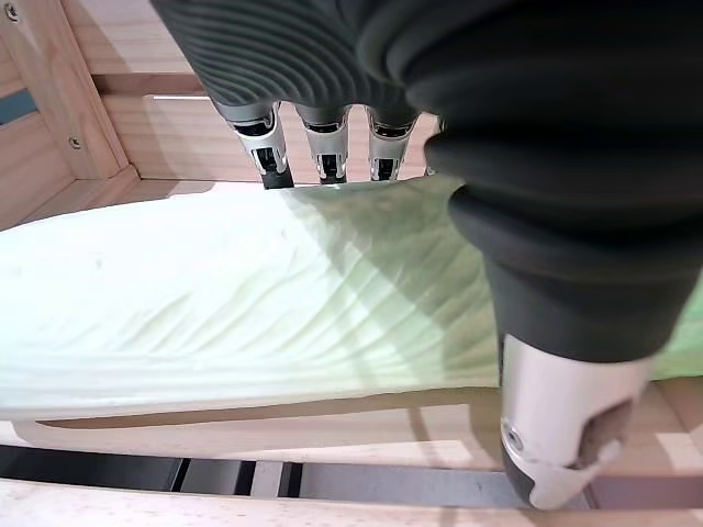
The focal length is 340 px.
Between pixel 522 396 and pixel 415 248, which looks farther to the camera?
pixel 415 248

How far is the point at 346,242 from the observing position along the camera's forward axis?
0.107m

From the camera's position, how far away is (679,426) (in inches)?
4.71

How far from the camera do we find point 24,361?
106 millimetres

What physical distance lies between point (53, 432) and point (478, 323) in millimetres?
154

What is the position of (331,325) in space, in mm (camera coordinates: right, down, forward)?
(-8, 13, 105)

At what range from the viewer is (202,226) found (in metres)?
0.114

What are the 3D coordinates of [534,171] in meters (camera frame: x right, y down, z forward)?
(0.026, -0.017, 0.051)

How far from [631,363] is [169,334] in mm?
116

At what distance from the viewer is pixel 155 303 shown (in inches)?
4.18

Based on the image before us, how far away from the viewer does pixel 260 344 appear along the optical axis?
0.106 meters

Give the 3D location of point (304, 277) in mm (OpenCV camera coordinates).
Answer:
(-17, -2, 105)

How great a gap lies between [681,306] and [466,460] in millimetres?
77

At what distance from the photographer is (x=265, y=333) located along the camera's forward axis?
105 mm

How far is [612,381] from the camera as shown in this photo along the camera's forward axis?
0.067 meters

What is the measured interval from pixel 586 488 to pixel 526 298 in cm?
8.4

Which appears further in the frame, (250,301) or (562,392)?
(250,301)

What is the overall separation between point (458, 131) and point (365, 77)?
0.029m

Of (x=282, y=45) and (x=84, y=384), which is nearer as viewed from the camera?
(x=282, y=45)

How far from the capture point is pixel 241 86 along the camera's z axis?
8.6 cm

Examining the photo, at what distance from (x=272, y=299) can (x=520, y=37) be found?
85mm
